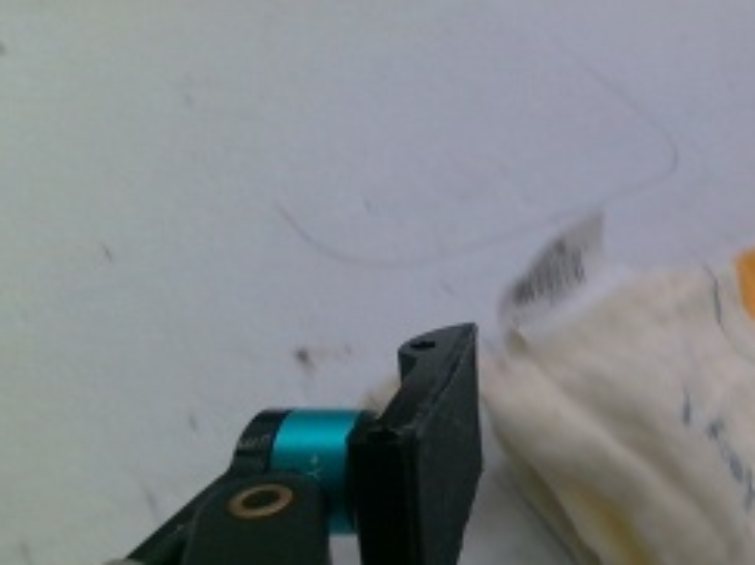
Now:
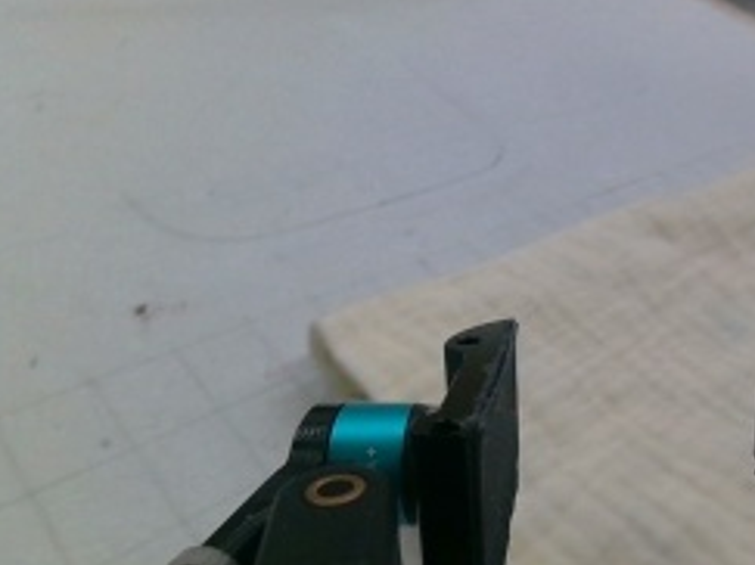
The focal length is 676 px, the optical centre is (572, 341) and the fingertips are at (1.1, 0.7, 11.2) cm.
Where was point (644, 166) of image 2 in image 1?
out of view
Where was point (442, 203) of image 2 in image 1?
[618, 219]
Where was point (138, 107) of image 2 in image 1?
[287, 98]
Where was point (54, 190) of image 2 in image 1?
[206, 201]
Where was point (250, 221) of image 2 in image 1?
[412, 241]
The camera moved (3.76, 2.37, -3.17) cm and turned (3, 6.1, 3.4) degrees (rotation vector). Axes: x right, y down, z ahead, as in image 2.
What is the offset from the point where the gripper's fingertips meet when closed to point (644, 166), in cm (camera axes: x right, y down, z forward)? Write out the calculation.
Same point in image 1: out of view, so can't triangulate
Depth by eye ≈ 31.3 cm
Right of the camera = (x - centre x) × depth / focal length = (644 - 572) × 31.3 / 676 = 3.3 cm
Down from the camera = (y - centre y) × depth / focal length = (166 - 341) × 31.3 / 676 = -8.1 cm
Offset = (right, down, depth) - fingertips = (3.3, -8.1, 31.3) - (1.1, 0.7, 11.2) = (2.2, -8.8, 20.1) cm
Would closing now pinch that exact spot? no
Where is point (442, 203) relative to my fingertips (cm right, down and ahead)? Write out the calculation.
Same point in image 1: (618, 219)
Lens distortion: small
With the camera's turn undone = (618, 219) rotated by (-3, -6.1, -3.4) degrees = (540, 255)
Parallax in x = 540 - 442 = 98 px
Pixels from centre = 540 - 572 = -32 px
Depth = (focal length × move right - pixels from centre × move ahead) / parallax = (676 × 3.76 - (-32) × (-3.17)) / 98 = (2541.76 - 101.44) / 98 = 2440.32 / 98 = 24.9 cm
Right of the camera = (x - centre x) × depth / focal length = (442 - 572) × 24.9 / 676 = -4.8 cm
Down from the camera = (y - centre y) × depth / focal length = (203 - 341) × 24.9 / 676 = -5.1 cm
Offset = (right, down, depth) - fingertips = (-4.8, -5.1, 24.9) - (1.1, 0.7, 11.2) = (-5.9, -5.8, 13.7) cm
Would closing now pinch that exact spot? no
